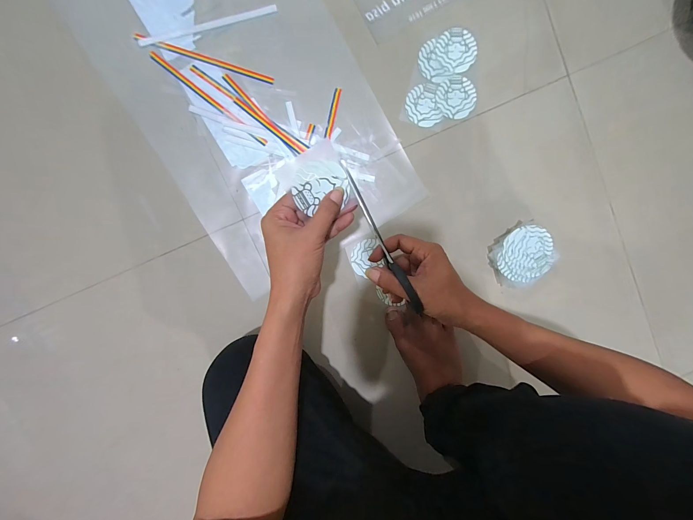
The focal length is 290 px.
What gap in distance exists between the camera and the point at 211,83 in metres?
0.47

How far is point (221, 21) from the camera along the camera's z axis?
461 mm

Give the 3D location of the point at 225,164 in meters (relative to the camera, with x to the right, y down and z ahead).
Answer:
(-0.202, -0.159, 0.486)

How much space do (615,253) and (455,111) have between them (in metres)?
0.39

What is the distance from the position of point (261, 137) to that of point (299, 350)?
1.139 ft

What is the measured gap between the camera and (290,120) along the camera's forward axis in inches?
18.87

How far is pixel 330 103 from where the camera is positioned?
1.576 ft

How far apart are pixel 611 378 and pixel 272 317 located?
1.196 ft

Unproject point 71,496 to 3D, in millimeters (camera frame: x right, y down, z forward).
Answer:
(-925, 795, 982)

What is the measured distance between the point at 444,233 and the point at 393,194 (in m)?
0.12

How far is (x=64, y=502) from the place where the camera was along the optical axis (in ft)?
3.11

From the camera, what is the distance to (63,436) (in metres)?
1.10

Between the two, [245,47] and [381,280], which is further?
[245,47]

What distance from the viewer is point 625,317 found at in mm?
535

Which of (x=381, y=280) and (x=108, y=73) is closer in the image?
(x=381, y=280)

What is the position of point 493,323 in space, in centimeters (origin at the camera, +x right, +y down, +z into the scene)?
(17.3, 7.5, 34.4)

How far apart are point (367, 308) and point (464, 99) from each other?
1.281ft

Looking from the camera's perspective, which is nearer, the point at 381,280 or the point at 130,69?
the point at 381,280

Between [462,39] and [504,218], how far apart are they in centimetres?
30.1

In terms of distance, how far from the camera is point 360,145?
48.9 cm

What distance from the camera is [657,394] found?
293mm
